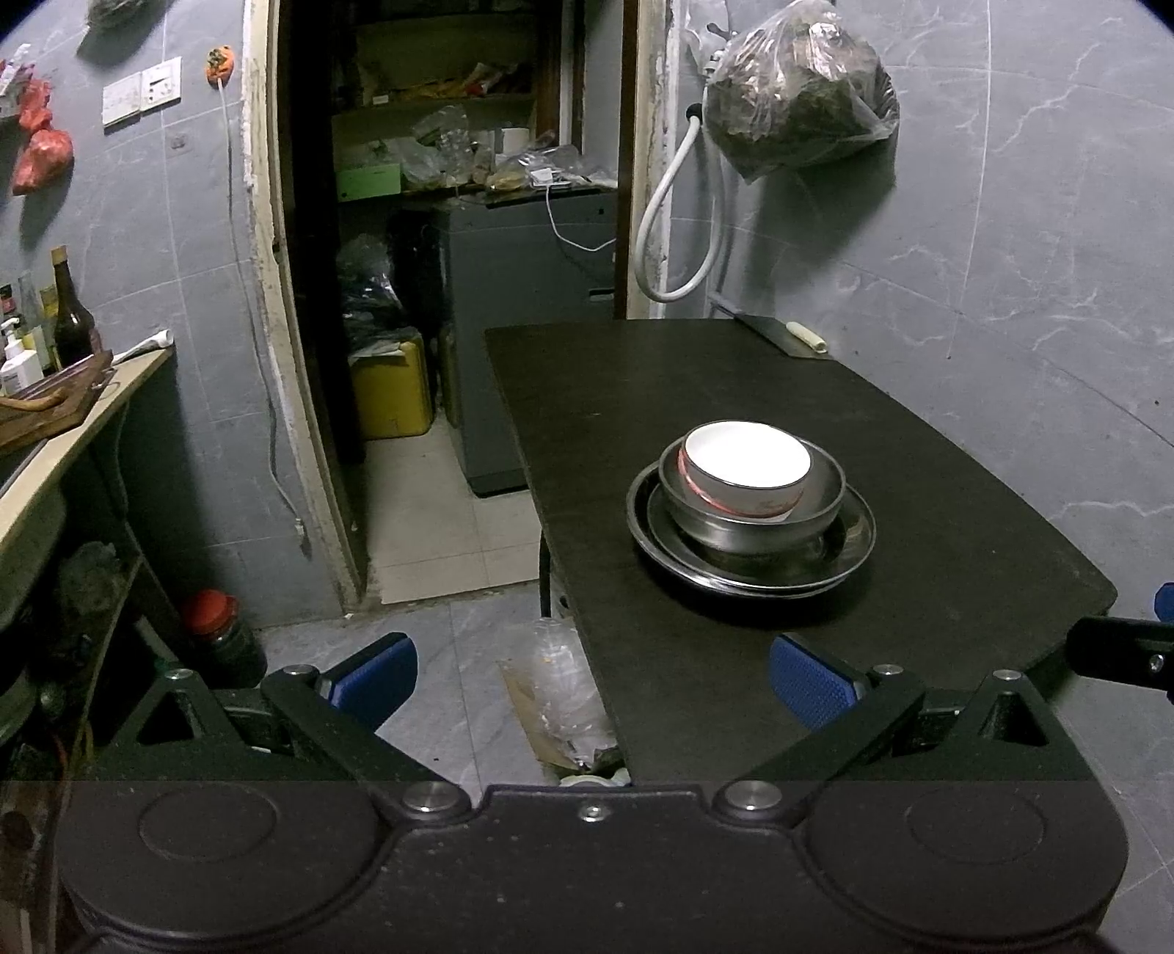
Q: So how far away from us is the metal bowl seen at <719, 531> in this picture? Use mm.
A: 323 millimetres
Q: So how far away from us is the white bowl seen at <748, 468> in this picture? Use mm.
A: 332 millimetres
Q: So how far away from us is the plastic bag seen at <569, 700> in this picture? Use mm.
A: 723 millimetres
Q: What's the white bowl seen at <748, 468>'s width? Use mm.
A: 81 millimetres
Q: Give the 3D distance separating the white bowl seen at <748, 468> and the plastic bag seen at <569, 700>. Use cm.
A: 50.7 centimetres
